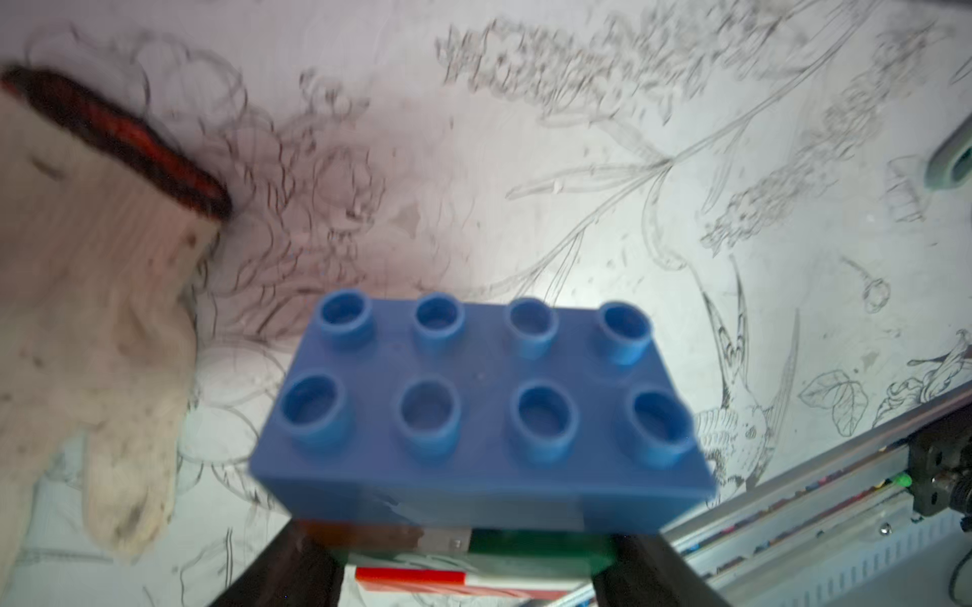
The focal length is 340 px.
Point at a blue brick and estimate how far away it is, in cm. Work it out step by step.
Position in the image: (453, 414)
Endpoints: (276, 402), (691, 422)
Size in the image = sqrt((691 - 276)**2 + (422 - 402)**2) = 415 px
Real size ~ 6.5 cm
Distance = focal length * real size / size in the image = 340 * 6.5 / 415 = 5.3 cm
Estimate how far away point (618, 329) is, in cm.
6.7
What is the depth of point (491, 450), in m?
0.052
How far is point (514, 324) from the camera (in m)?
0.062
